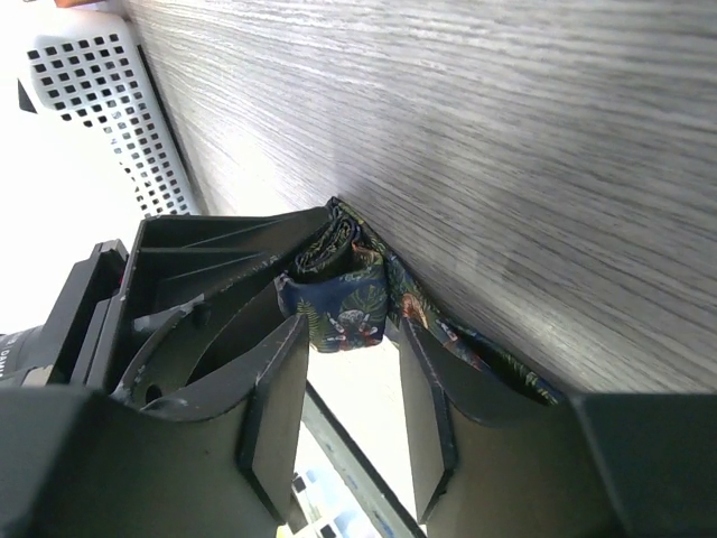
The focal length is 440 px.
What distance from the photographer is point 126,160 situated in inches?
17.38

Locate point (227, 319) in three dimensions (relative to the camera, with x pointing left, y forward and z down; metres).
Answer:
(0.047, 0.157, 0.018)

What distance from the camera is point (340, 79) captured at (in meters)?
0.157

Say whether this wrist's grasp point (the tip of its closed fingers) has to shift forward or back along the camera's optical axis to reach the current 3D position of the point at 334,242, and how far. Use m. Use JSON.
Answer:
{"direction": "forward", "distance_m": 0.032}

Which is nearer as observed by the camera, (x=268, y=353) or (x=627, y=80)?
(x=627, y=80)

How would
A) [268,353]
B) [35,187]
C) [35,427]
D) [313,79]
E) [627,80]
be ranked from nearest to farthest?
[35,427] → [627,80] → [268,353] → [313,79] → [35,187]

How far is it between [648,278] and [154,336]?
12.8 cm

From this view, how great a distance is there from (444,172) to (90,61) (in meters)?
0.407

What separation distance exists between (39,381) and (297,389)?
67 millimetres

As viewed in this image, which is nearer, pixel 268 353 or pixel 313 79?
pixel 268 353

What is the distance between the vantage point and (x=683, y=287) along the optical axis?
8.5 centimetres

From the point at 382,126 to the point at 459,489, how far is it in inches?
4.53

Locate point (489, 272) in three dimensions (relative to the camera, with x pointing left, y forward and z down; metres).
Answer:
(-0.039, 0.134, 0.001)

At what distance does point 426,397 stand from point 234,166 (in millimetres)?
280

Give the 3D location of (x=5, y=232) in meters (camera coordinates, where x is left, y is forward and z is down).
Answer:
(0.374, 0.456, -0.038)

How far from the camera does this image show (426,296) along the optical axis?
0.538ft

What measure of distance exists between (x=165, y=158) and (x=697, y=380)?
0.491 metres

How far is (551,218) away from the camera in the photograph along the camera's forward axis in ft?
0.344

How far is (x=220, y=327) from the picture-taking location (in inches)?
6.06

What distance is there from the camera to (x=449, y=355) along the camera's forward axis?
103mm

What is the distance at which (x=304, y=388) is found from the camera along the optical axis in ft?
0.443

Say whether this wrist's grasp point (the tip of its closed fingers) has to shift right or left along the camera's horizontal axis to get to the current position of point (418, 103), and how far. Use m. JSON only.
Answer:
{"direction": "right", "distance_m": 0.020}

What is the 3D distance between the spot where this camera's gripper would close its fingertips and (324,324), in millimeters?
28

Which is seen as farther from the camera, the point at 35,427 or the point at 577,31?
the point at 577,31

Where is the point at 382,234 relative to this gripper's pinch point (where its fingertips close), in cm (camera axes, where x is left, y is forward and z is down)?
(-1.2, 3.1, -3.2)

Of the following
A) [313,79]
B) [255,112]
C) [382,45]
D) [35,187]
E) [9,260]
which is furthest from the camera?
[9,260]

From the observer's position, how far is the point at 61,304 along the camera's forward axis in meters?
0.146
